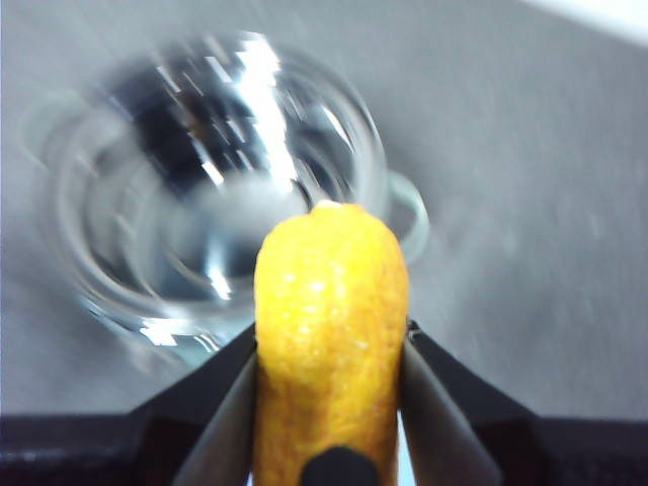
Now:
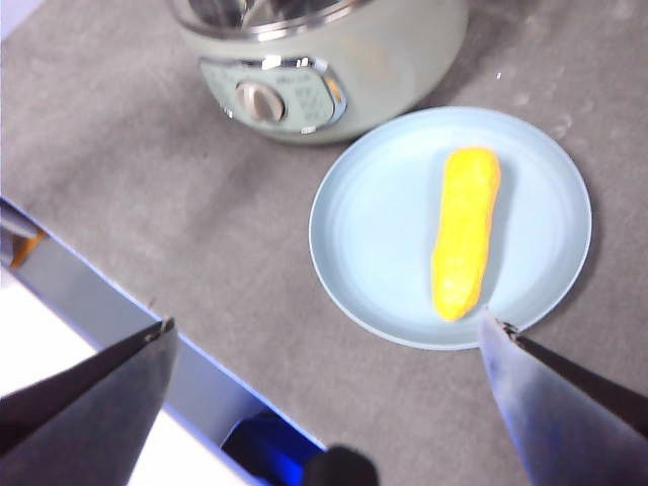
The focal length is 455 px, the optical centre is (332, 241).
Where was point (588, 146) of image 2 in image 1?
hidden
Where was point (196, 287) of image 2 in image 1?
out of view
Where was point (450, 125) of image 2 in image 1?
hidden
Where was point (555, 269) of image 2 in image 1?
out of view
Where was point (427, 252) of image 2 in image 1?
out of view
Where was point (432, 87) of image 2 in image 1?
hidden
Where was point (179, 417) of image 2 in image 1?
out of view
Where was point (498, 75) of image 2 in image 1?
hidden
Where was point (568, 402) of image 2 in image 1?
on the gripper
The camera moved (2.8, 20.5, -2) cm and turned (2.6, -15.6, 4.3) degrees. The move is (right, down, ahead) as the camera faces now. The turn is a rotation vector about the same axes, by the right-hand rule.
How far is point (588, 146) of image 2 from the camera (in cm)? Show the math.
Match in image 1: hidden, so can't triangulate
Depth by eye ≈ 35.1 cm
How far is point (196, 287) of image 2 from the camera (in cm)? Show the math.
Match in image 1: out of view, so can't triangulate
Depth by eye ≈ 39.6 cm
